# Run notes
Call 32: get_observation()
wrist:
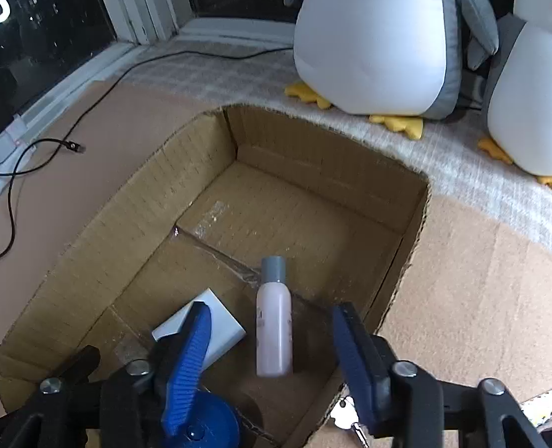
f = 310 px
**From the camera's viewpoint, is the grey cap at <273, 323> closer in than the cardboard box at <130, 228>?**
Yes.

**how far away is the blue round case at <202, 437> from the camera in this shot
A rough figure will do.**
132 mm.

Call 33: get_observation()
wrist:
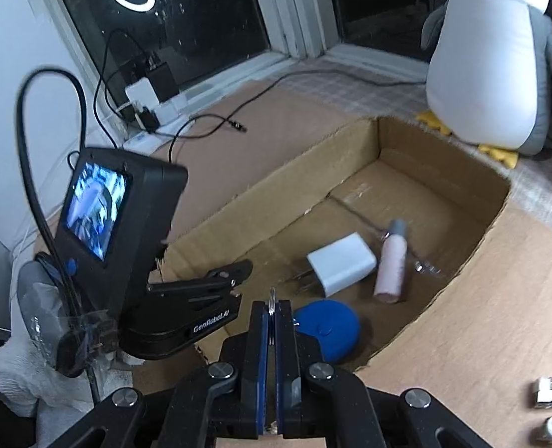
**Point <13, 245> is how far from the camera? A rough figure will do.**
419 mm.

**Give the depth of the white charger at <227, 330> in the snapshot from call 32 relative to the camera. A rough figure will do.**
162 mm.

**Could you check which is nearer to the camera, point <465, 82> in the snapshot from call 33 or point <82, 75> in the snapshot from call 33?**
Point <465, 82> in the snapshot from call 33.

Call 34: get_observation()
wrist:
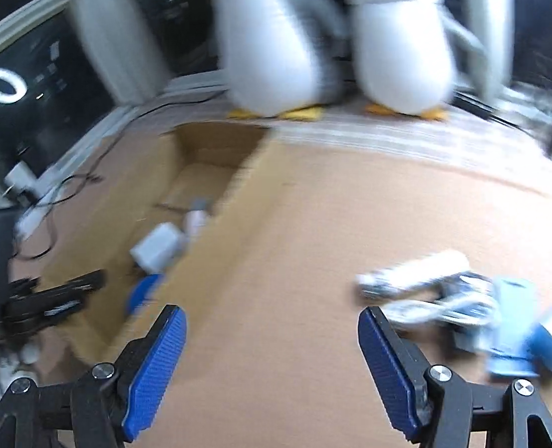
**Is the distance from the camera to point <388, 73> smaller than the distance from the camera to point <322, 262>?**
No.

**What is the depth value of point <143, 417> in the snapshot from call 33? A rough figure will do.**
61 mm.

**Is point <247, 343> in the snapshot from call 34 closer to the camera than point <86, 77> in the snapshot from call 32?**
Yes.

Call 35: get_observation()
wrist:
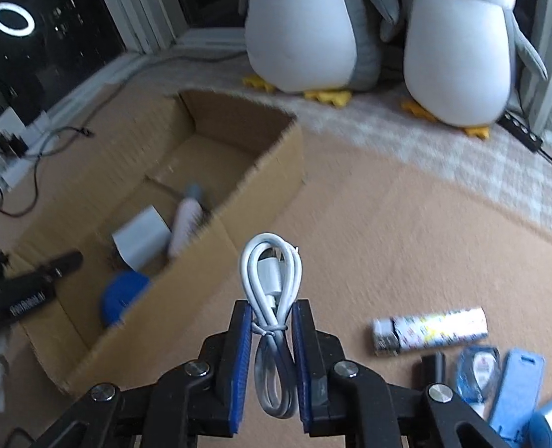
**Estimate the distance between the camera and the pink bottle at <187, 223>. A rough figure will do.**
239 mm.

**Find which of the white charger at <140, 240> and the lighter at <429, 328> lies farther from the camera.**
The white charger.

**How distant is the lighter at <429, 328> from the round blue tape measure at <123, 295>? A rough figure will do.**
220 mm.

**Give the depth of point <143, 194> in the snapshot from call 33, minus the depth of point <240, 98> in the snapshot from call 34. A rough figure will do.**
-287 mm.

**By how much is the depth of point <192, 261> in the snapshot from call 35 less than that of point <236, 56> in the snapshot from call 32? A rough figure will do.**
209 mm.

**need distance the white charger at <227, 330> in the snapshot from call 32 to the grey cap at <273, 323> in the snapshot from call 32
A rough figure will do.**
26 mm.

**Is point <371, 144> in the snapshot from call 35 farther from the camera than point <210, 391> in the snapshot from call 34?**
Yes.

